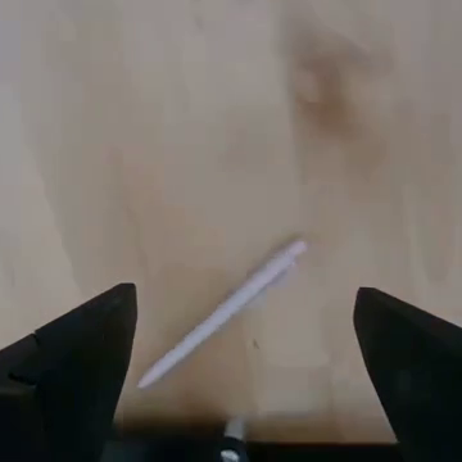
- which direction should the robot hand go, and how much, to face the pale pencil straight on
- 0.1 cm left / 6.7 cm down
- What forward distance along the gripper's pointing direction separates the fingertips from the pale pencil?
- 11.1 cm
